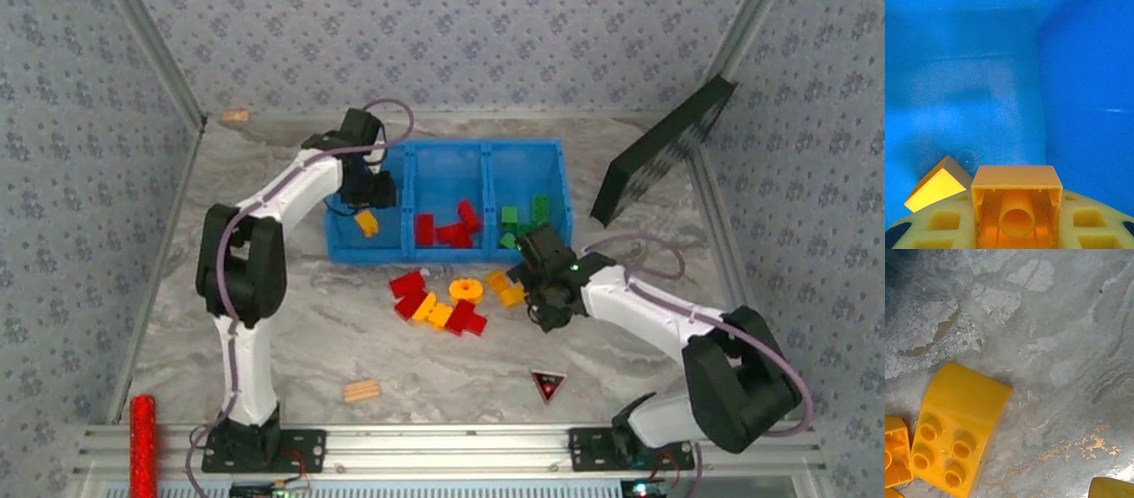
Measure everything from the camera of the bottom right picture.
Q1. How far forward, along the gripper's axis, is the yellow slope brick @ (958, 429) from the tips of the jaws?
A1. 32 mm

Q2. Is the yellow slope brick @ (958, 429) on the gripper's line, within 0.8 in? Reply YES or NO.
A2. YES

